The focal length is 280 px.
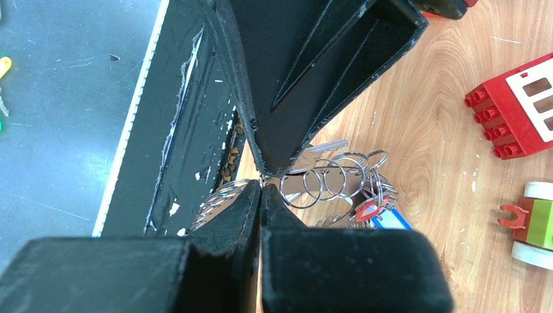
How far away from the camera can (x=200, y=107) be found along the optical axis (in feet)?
1.004

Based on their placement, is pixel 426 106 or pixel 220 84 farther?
pixel 220 84

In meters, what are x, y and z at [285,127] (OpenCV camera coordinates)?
(0.004, -0.011, 0.108)

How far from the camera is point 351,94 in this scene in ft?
0.330

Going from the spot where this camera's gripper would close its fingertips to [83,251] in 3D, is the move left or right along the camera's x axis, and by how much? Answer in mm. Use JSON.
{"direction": "left", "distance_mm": 17}

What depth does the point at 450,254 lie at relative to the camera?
0.236 metres

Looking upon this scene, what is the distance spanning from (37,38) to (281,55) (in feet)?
1.461

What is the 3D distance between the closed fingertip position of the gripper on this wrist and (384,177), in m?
0.150

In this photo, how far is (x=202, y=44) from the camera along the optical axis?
312 mm

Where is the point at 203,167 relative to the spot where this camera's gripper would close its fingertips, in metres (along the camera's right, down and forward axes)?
(-0.069, -0.004, 0.149)

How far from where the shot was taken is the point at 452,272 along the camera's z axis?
0.770 ft

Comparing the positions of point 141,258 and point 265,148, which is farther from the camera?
point 265,148

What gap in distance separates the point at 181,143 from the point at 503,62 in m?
0.316

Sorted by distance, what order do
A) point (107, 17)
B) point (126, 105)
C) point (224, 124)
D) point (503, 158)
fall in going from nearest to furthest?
point (503, 158)
point (224, 124)
point (126, 105)
point (107, 17)

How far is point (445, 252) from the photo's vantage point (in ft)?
0.778

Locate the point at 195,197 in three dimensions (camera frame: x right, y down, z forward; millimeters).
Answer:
(-82, 46, 297)

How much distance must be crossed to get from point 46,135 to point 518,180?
0.509 m

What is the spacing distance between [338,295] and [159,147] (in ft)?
1.020

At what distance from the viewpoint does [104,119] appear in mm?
332

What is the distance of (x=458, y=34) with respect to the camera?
25.4 centimetres

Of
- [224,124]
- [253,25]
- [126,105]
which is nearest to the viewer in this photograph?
[253,25]

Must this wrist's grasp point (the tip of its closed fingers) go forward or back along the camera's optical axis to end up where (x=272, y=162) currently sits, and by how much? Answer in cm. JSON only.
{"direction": "back", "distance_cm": 3.2}

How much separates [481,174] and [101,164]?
0.391m

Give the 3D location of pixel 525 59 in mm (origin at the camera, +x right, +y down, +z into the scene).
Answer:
(217, -83, 239)

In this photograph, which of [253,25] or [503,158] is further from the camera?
[503,158]

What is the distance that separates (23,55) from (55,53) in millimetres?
55

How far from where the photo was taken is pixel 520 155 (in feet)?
0.688
